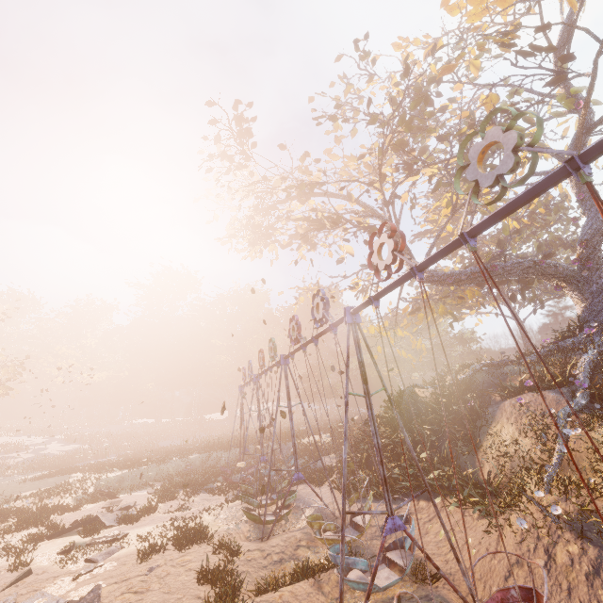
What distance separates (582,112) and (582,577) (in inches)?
764

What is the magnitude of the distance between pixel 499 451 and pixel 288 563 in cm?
820

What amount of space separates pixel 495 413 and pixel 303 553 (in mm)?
9012

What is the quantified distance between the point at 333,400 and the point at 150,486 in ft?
162

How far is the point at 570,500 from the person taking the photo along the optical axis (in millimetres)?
7441

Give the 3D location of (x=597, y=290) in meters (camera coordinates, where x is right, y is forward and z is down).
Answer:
(14.87, 15.12, -0.54)

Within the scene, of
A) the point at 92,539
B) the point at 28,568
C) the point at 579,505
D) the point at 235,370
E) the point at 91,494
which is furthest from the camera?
the point at 235,370

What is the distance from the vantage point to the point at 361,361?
707cm

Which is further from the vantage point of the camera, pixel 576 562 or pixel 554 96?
pixel 554 96

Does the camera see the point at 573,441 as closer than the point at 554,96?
Yes

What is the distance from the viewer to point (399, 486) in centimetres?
1230

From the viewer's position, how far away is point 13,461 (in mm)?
35938

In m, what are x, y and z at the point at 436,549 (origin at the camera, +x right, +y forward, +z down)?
(3.96, 8.82, 7.26)

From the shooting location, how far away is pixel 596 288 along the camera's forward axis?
49.8ft

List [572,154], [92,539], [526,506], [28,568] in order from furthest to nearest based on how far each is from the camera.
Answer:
[92,539] > [28,568] > [526,506] > [572,154]

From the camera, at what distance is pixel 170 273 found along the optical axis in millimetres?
74625

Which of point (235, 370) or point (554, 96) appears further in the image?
point (235, 370)

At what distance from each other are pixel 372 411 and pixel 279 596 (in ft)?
16.2

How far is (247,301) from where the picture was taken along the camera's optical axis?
3088 inches

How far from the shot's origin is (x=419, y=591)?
720 cm

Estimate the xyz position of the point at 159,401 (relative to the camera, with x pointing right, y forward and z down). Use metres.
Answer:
(-35.04, 74.50, 24.79)

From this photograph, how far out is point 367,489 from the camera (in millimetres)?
10344

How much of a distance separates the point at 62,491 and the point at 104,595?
17.5 meters
